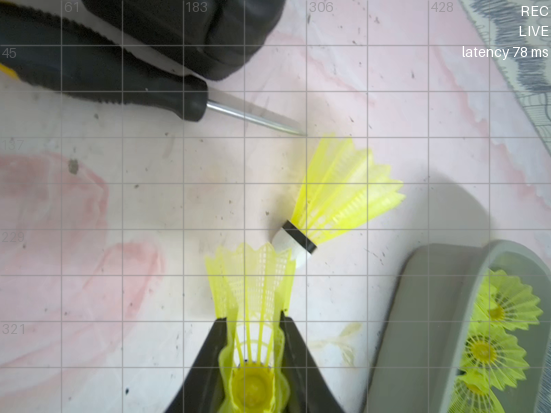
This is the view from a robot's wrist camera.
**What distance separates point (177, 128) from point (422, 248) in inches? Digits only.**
9.8

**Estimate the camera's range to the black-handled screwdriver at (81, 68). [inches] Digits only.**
3.2

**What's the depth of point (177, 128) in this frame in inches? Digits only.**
4.8

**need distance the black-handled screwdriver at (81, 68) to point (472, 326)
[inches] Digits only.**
17.2

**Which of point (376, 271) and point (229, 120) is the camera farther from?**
point (376, 271)

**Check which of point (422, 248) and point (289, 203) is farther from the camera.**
point (422, 248)

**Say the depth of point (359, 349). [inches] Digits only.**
8.9

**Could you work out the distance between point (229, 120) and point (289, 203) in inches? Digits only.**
2.6

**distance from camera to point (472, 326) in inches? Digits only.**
12.4

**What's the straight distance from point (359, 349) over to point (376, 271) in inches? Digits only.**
2.7

